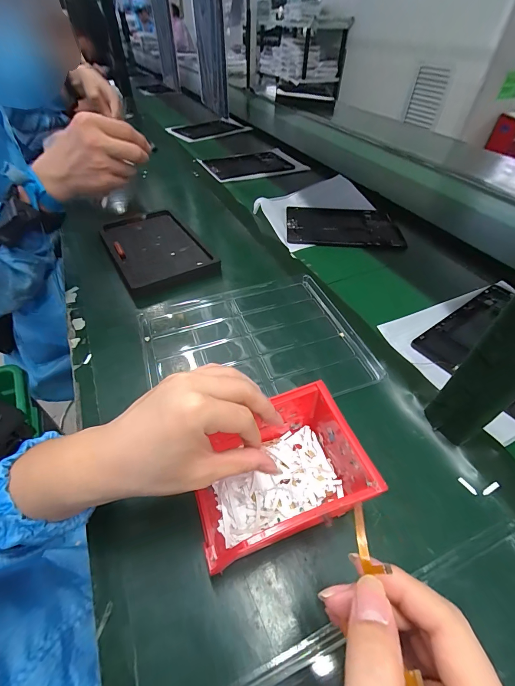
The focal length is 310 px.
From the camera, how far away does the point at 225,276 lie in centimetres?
53.9

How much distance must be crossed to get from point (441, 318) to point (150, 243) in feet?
1.738

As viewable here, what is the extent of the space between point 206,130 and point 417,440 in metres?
1.418

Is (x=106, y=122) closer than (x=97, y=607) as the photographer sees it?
No

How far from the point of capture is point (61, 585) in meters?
0.351

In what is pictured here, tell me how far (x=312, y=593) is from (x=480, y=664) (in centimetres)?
15.2

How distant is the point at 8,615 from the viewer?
31.1cm

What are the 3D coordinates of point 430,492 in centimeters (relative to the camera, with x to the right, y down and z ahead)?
(16.8, 14.5, 29.9)

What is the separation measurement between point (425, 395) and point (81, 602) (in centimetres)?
45.6

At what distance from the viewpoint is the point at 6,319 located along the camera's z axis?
0.709 m

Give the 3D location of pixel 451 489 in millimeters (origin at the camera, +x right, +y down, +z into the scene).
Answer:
(187, 142, 298)

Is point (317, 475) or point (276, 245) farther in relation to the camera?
point (276, 245)

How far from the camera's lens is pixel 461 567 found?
0.829ft

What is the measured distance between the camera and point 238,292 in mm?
492

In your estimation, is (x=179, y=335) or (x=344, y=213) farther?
(x=344, y=213)

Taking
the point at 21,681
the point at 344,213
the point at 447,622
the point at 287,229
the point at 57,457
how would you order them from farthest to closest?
the point at 344,213 → the point at 287,229 → the point at 21,681 → the point at 57,457 → the point at 447,622

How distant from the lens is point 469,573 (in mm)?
251

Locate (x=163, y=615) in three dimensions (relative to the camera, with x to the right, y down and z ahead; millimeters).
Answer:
(-73, 212, 240)

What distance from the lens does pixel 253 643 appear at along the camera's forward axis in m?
0.224

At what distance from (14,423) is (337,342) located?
35.3 centimetres

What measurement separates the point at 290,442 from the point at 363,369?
0.135 meters

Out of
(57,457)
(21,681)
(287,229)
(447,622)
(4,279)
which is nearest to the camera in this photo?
(447,622)

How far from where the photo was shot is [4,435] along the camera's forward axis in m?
0.231
